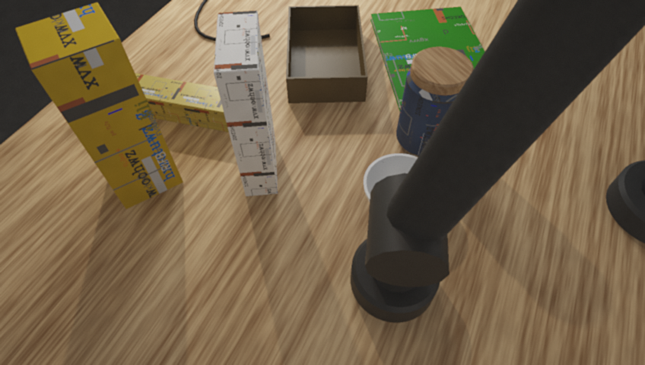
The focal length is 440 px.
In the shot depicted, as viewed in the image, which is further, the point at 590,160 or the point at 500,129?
the point at 590,160

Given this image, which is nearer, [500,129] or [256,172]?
[500,129]

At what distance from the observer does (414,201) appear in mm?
306

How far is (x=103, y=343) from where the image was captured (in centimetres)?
42.2

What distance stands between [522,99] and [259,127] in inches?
10.47

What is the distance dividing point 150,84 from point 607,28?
0.529 meters

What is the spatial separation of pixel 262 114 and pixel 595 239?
15.02 inches

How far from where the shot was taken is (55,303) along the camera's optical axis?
44.5 centimetres

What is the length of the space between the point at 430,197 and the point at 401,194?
3.3cm

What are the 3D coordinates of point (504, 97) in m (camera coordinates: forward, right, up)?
(0.218, 0.089, 0.042)

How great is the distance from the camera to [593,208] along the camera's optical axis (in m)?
0.507

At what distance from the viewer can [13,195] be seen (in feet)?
1.714

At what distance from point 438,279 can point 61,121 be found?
527 millimetres

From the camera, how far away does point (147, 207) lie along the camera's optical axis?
0.512m

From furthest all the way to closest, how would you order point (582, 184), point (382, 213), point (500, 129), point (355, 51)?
point (355, 51) → point (582, 184) → point (382, 213) → point (500, 129)

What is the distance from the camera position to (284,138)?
0.573 meters

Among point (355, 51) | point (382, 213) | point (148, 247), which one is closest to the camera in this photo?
point (382, 213)

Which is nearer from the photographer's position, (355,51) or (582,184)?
(582,184)

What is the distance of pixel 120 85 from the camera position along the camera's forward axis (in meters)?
0.397

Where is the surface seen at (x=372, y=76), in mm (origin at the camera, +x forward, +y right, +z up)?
(641, 72, 153)

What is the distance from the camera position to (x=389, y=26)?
692 millimetres

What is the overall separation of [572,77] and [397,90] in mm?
418

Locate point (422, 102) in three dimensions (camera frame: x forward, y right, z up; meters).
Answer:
(0.480, 0.108, 0.087)
